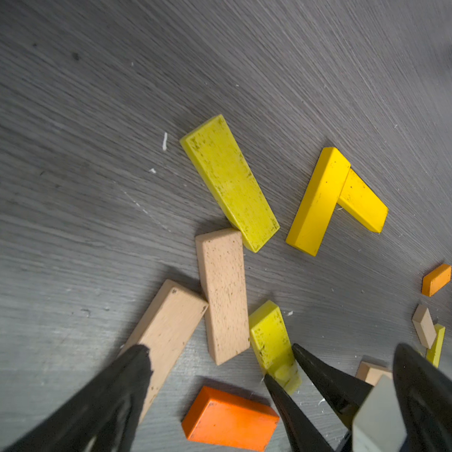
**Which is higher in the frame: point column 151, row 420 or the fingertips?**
The fingertips.

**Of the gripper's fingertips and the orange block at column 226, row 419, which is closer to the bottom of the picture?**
The orange block at column 226, row 419.

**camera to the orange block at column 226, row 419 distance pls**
0.192 m.

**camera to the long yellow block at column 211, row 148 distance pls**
0.156 m.

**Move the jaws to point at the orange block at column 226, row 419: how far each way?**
Left: 0.029 m; down: 0.127 m.

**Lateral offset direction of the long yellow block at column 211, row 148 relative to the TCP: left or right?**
Left.

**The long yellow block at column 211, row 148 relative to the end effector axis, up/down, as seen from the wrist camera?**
Up: 0.054 m.

